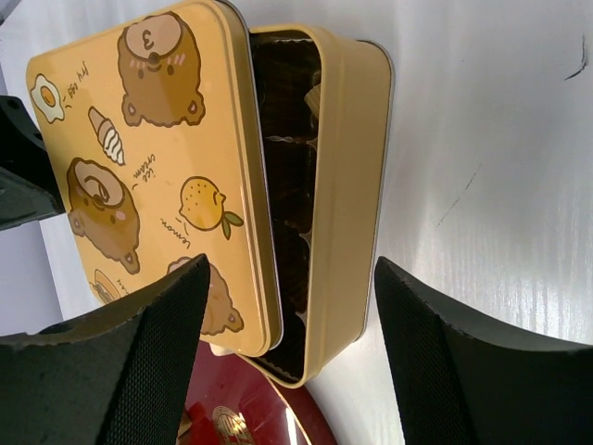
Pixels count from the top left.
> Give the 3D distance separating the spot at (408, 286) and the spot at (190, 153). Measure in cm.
11
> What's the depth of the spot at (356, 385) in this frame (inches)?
9
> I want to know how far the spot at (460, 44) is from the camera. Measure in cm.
16
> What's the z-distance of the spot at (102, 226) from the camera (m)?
0.23
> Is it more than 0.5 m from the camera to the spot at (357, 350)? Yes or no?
no
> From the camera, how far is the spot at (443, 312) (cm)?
9
